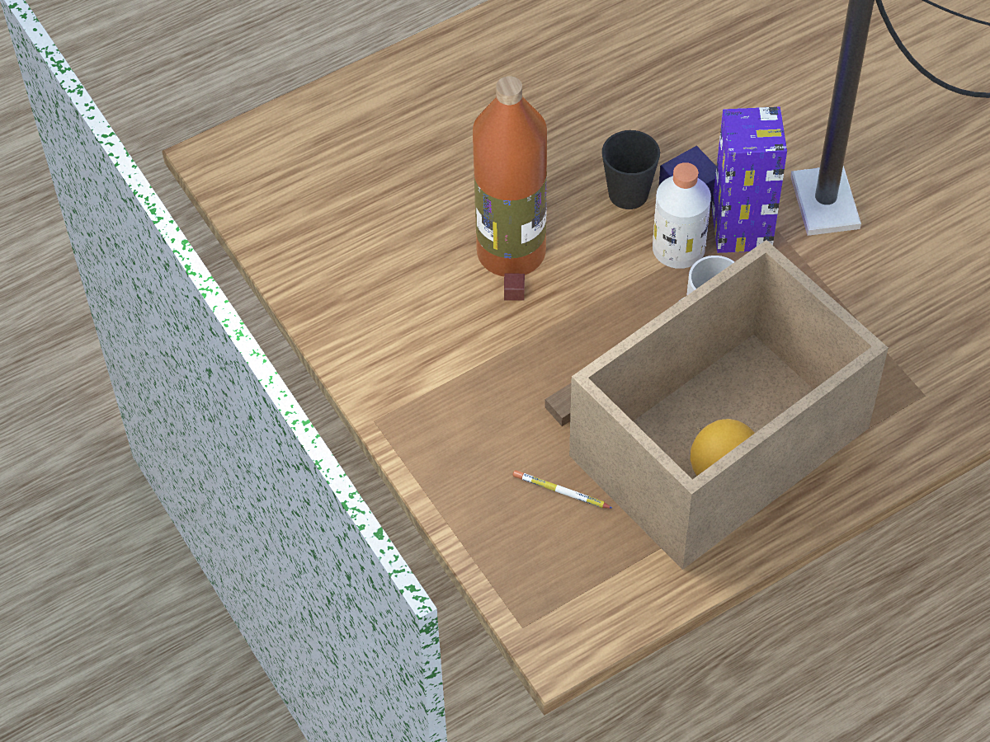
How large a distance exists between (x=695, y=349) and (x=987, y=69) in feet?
2.152

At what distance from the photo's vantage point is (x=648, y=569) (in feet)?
8.149

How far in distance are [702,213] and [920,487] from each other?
0.424 metres

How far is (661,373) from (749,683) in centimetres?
74.4

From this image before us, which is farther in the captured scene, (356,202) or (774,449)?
(356,202)

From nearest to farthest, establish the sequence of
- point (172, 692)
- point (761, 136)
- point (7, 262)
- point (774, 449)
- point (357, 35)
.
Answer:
point (774, 449) → point (761, 136) → point (172, 692) → point (7, 262) → point (357, 35)

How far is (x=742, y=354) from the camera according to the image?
264.4cm

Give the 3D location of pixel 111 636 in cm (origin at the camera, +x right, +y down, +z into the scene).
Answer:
(-56.3, 39.0, 317.8)

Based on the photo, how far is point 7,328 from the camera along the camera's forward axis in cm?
349.0

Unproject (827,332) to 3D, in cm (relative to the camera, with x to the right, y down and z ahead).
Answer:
(38.6, -4.5, 250.9)

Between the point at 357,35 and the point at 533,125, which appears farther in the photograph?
the point at 357,35

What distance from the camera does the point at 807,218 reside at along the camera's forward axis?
2.746 metres

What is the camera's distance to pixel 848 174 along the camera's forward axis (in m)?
2.804

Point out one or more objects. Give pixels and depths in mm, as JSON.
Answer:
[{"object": "cube", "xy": [514, 287], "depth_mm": 2679}, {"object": "bottle", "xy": [681, 218], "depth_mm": 2637}]

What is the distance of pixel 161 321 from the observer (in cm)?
254.2

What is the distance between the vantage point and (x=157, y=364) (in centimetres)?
272.0

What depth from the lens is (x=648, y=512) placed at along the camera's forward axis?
247.0cm

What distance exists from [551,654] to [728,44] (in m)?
0.949
